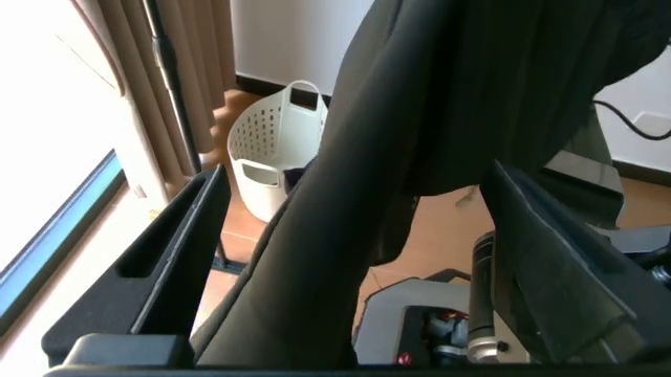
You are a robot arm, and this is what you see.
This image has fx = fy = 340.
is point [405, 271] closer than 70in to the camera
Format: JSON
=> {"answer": true}
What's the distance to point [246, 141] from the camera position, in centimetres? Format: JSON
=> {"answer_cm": 126.0}
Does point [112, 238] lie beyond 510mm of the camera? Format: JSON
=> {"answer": true}
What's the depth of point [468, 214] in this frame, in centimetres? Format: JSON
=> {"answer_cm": 142.8}
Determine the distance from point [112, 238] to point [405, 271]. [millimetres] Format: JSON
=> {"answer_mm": 1057}
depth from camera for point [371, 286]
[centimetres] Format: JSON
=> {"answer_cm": 116.8}
